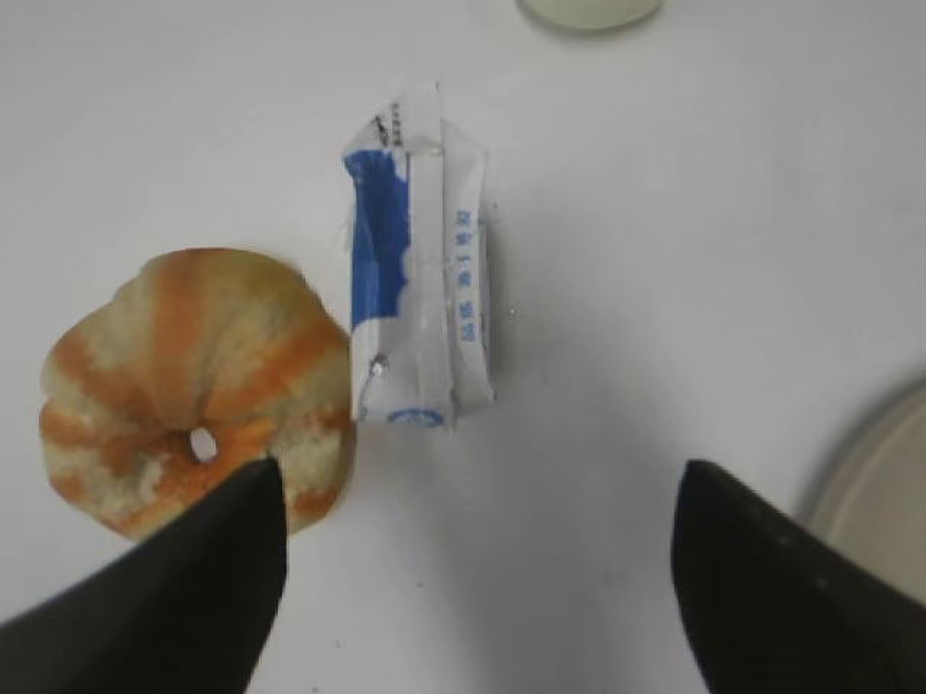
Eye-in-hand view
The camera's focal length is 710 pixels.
Looking at the image, does the milk located at column 417, row 276 sit to the right of the end effector? Write 1 for yes and 0 for no. 0
Estimate the camera's range to the milk located at column 417, row 276. [millimetres] Reply in plain English. The milk located at column 417, row 276 has a depth from the camera of 158mm.
